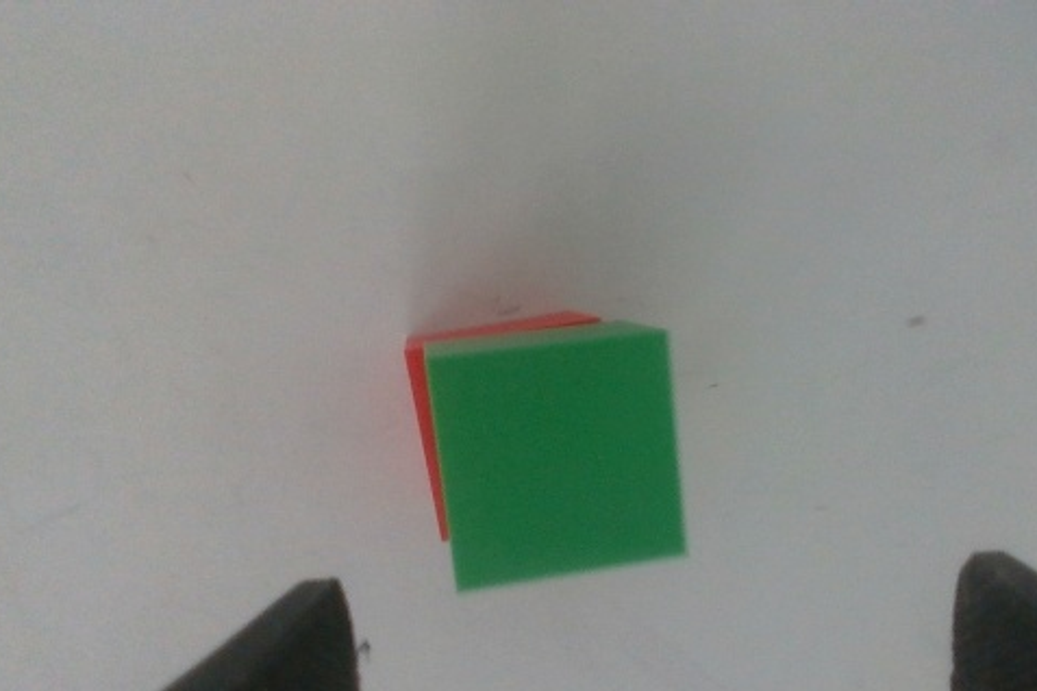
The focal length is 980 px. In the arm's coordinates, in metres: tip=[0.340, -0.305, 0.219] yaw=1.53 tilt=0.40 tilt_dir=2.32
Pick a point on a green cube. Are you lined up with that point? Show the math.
Green cube: pixel (559, 453)
Spot straight below the gripper: (554, 531)
Error right in the image ≈ 0.001 m
Error up in the image ≈ 0.015 m
Image right, in the arm's axes = (cos(yaw), sin(yaw)) = (cos(1.53), sin(1.53)) = (0.041, 0.999)
Image up, in the arm's axes = (-sin(yaw), cos(yaw)) = (-0.999, 0.041)
Move = error right × image right + error up × image up = 0.001 × (0.041, 0.999) + 0.015 × (-0.999, 0.041) = (-0.015, 0.002) m
Goal = tip + move = (0.340, -0.305) + (-0.015, 0.002) = (0.325, -0.303) m
Distance to move = √((-0.015)² + 0.002²) = 0.015 m
Lined up (within 0.02 m)? 0.015 < 0.02, so yes
